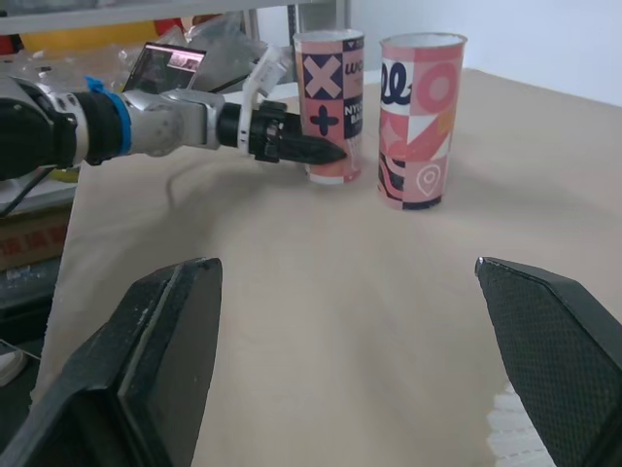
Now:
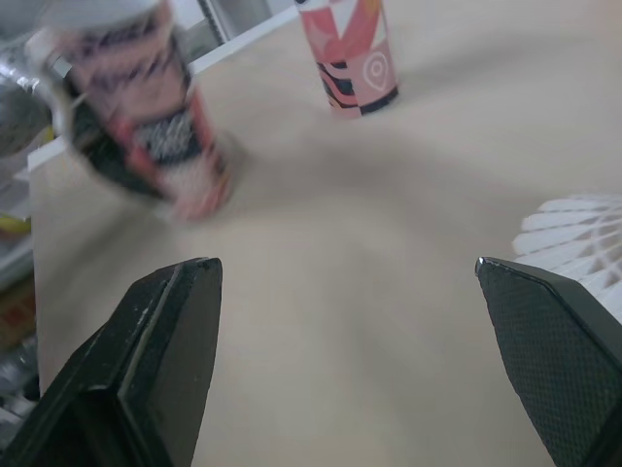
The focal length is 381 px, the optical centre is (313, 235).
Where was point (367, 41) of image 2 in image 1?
[430, 153]
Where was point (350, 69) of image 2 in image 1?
[406, 170]
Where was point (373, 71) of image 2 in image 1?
[426, 178]
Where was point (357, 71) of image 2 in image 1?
[412, 173]
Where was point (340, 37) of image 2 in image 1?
[408, 142]
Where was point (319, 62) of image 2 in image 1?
[382, 153]
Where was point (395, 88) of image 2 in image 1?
[439, 197]
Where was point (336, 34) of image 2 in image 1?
[406, 139]
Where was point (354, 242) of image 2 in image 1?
[363, 331]
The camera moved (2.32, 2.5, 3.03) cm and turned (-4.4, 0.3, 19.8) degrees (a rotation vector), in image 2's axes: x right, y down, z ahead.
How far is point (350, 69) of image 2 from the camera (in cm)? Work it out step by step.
Match in image 1: (406, 170)
Lens distortion: small
With the camera's turn undone = (406, 170) rotated by (4.4, -0.3, -19.8) degrees = (373, 112)
Disparity in y = 112 - 69 = 43 px
Pixels from centre = 112 - 235 = -123 px
Depth = (focal length · move down - pixels from centre · move ahead) / disparity = (381 · 2.5 - (-123) · 3.03) / 43 = (952.5 - (-372.69)) / 43 = 1325.19 / 43 = 30.8 cm
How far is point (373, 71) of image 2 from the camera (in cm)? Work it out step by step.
Match in image 1: (426, 178)
Lens distortion: small
With the camera's turn undone = (426, 178) rotated by (4.4, -0.3, -19.8) degrees = (394, 113)
Disparity in y = 113 - 71 = 42 px
Pixels from centre = 113 - 235 = -122 px
Depth = (focal length · move down - pixels from centre · move ahead) / disparity = (381 · 2.5 - (-122) · 3.03) / 42 = (952.5 - (-369.66)) / 42 = 1322.16 / 42 = 31.5 cm
